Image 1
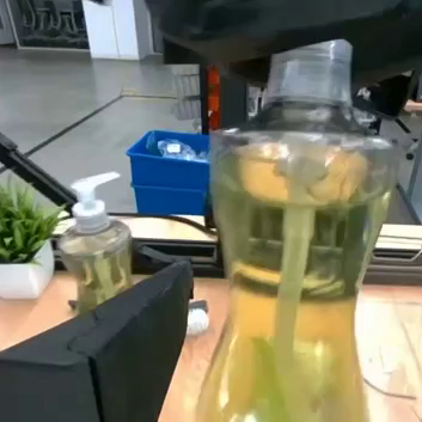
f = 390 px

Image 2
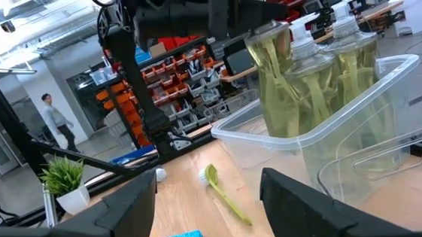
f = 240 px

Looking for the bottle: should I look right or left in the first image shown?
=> Left.
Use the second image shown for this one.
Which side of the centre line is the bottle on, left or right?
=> Right.
